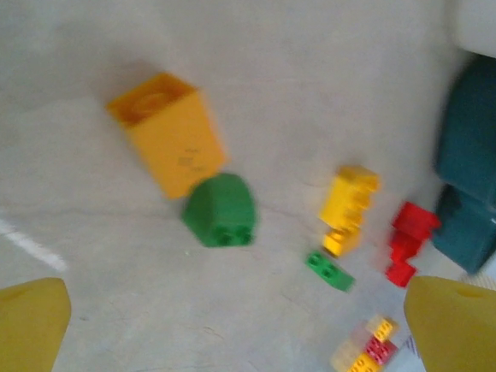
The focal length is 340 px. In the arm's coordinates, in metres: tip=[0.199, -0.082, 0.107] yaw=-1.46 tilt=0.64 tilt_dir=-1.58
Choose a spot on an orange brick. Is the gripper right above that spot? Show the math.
Orange brick: at (170, 137)
Where the gripper would land: (118, 165)
Offset right in the image ≈ 0.013 m
Offset up in the image ≈ 0.023 m
Image right, in the arm's axes = (cos(yaw), sin(yaw)) = (cos(-1.46), sin(-1.46)) = (0.111, -0.994)
Image up, in the arm's axes = (-sin(yaw), cos(yaw)) = (0.994, 0.111)
Move = offset right × image right + offset up × image up = 0.013 × (0.111, -0.994) + 0.023 × (0.994, 0.111) = (0.024, -0.010) m
Goal = tip + move = (0.199, -0.082) + (0.024, -0.010) = (0.223, -0.092) m
Distance to move = √(0.024² + (-0.010)²) = 0.026 m
Lined up (within 0.02 m)? 0.026 ≥ 0.02, so no
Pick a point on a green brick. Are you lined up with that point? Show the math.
Green brick: at (221, 211)
Where the gripper would land: (118, 165)
Offset right in the image ≈ 0.038 m
Offset up in the image ≈ -0.028 m
Image right, in the arm's axes = (cos(yaw), sin(yaw)) = (cos(-1.46), sin(-1.46)) = (0.111, -0.994)
Image up, in the arm's axes = (-sin(yaw), cos(yaw)) = (0.994, 0.111)
Move = offset right × image right + offset up × image up = 0.038 × (0.111, -0.994) + (-0.028) × (0.994, 0.111) = (-0.024, -0.041) m
Goal = tip + move = (0.199, -0.082) + (-0.024, -0.041) = (0.175, -0.123) m
Distance to move = √((-0.024)² + (-0.041)²) = 0.048 m
Lined up (within 0.02 m)? 0.048 ≥ 0.02, so no
